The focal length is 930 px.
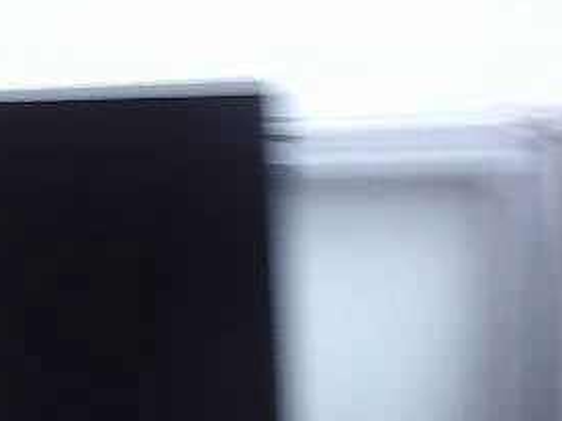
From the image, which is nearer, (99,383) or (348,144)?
(99,383)

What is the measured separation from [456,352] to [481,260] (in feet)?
0.23

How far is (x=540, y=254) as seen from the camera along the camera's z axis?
2.151ft

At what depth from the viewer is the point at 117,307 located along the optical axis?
474mm

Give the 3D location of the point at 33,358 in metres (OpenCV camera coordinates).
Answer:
(-0.130, 0.078, 0.477)

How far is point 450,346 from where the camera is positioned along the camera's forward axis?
0.70 m

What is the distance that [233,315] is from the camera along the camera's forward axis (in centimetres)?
47.6

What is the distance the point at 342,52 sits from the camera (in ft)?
2.16

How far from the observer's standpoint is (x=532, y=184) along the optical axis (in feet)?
2.17

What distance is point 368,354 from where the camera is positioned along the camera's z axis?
70.0 centimetres

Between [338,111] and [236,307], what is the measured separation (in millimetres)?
229

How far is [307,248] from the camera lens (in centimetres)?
68.9

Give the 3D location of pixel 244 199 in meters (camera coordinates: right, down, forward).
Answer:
(-0.018, -0.006, 0.469)

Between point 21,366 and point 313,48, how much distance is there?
30.8cm

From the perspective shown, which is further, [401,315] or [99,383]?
[401,315]

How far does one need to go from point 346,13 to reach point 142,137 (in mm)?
241

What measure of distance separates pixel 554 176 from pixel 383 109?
0.12m

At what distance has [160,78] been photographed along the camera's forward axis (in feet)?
2.15

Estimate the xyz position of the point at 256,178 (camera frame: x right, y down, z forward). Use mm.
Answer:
(-12, -16, 468)

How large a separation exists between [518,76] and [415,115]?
0.232 ft
